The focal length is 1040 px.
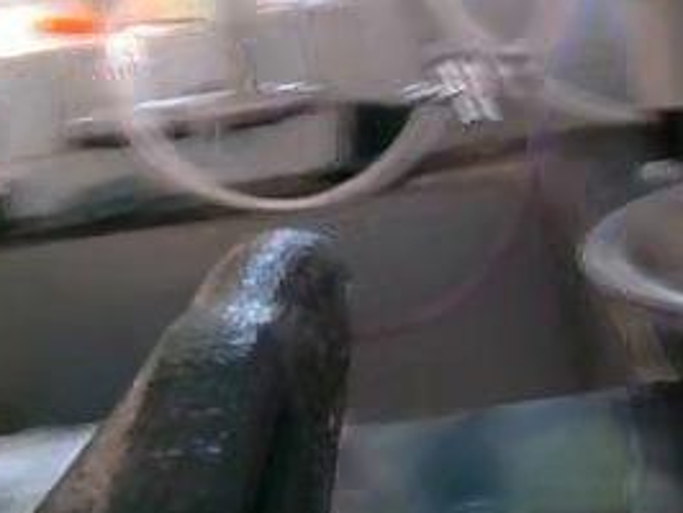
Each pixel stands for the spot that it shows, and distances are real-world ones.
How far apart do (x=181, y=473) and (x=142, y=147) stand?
0.702 meters

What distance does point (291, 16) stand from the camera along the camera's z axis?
2.488 feet

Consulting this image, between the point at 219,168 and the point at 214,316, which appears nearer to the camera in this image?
the point at 214,316

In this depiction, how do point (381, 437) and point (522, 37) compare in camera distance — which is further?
point (522, 37)

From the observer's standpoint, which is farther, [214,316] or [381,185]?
[381,185]

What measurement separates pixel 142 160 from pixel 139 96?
0.057 meters

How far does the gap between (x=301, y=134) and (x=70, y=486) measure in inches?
28.79

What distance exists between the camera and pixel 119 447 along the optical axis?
6.7 centimetres

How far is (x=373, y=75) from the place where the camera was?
30.86 inches

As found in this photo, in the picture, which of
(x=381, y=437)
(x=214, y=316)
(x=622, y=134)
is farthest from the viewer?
(x=622, y=134)

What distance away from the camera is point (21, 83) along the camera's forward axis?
821 mm

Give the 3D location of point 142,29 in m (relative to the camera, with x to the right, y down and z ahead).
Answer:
(-0.150, -0.173, 0.792)

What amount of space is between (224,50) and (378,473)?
547mm

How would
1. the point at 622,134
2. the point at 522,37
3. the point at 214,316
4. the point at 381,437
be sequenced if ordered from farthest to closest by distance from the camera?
1. the point at 522,37
2. the point at 622,134
3. the point at 381,437
4. the point at 214,316

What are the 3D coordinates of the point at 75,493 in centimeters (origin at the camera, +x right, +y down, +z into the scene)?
(-1.6, 1.4, 6.5)

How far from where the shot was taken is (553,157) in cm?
69.3

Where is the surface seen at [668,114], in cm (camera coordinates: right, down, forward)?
(21.5, -9.4, 65.4)

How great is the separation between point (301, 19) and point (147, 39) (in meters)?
0.121

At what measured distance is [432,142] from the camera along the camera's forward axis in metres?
0.756

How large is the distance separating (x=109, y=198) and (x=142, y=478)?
2.452ft

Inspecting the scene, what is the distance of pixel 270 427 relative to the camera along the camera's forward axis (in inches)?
2.69

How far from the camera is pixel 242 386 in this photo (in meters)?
0.070

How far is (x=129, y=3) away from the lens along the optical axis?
770 millimetres
